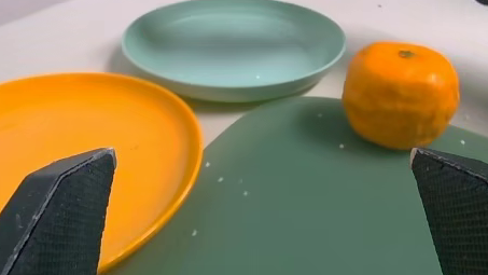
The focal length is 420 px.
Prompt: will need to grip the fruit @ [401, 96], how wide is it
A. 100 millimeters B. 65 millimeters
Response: B

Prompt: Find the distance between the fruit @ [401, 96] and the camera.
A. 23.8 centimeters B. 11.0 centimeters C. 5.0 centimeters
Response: A

